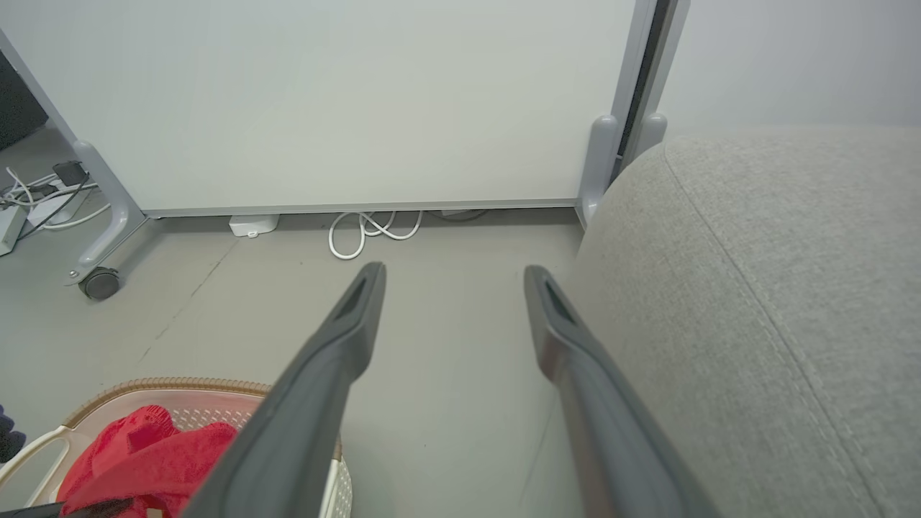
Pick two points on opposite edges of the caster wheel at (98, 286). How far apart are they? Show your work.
Physical size ~ 6.7 cm
Opposite edges: (88, 296), (115, 270)
Apparent size = sqrt((115 - 88)**2 + (296 - 270)**2) = 37 px
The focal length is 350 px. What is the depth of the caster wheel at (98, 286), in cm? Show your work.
Depth = focal length * physical size / apparent size = 350 * 6.7 / 37 = 63.4 cm
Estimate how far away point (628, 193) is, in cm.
30.5
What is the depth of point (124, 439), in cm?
31.3
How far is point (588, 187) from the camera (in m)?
0.656
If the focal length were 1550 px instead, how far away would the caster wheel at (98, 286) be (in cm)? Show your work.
Depth = focal length * physical size / apparent size = 1550 * 6.7 / 37 = 280.7 cm
